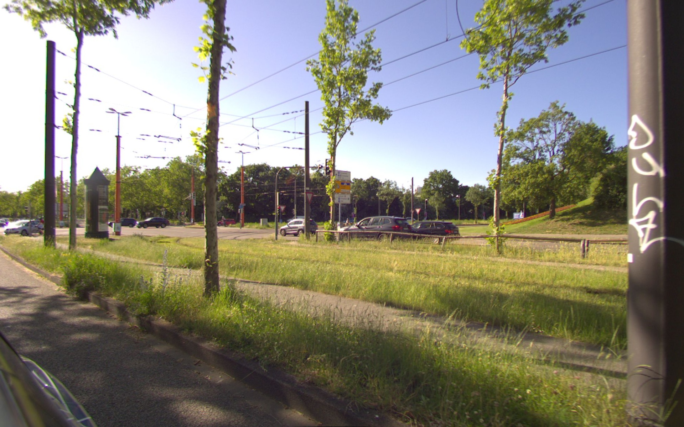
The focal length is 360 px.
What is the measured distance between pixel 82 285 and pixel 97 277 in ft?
1.12

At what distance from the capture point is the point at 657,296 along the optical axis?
6.11 metres

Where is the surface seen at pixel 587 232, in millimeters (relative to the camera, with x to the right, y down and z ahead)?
(21124, 1702, 29977)

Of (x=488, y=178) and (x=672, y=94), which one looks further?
(x=488, y=178)

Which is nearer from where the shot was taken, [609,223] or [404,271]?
[404,271]

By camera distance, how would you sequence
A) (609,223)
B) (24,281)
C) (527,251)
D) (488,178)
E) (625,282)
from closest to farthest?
(625,282)
(24,281)
(527,251)
(488,178)
(609,223)

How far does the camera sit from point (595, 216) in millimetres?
32855

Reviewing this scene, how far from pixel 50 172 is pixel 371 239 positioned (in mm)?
13846

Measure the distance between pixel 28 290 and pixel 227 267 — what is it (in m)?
4.16

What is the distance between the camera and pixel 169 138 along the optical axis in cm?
1704

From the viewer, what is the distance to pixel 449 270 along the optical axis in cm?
910

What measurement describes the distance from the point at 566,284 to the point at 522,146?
33.5m

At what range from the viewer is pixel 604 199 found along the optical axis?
1328 inches

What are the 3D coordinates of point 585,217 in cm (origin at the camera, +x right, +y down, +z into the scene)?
(2357, 44, 3360)

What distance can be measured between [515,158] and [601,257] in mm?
29747

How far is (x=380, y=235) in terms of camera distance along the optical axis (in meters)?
17.0

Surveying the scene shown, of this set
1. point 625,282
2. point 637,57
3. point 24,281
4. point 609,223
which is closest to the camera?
point 637,57

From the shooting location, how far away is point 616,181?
31851mm

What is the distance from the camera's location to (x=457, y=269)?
9.18m

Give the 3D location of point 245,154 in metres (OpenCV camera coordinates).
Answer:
(-15.34, -9.44, 59.95)

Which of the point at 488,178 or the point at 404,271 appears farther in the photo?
the point at 488,178

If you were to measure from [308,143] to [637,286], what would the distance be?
692 inches

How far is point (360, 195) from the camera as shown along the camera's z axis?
7292 cm
